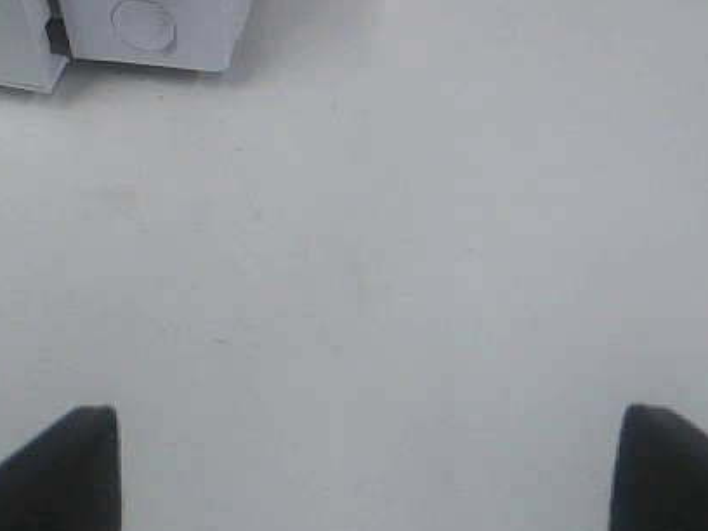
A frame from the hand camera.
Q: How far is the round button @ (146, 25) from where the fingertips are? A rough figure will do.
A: Around 0.42 metres
